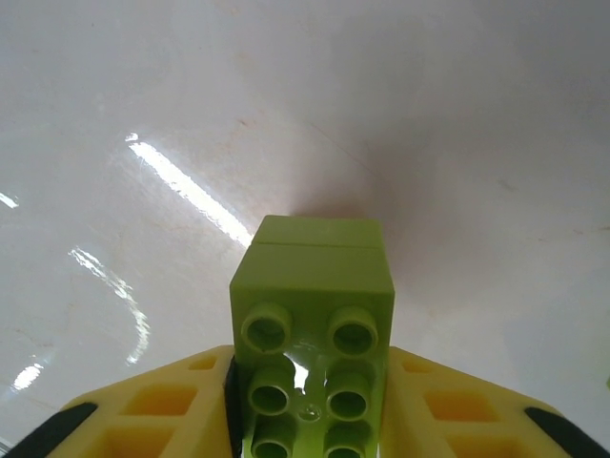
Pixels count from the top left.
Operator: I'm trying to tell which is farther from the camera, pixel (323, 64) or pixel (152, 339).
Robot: pixel (152, 339)
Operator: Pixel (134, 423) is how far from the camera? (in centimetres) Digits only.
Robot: 6
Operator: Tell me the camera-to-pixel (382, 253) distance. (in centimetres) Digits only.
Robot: 9
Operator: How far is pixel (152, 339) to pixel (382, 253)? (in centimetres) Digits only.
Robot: 15
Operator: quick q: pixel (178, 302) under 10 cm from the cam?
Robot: no
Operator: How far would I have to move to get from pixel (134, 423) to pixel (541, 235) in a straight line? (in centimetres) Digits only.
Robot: 14
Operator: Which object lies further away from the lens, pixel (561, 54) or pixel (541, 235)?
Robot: pixel (541, 235)
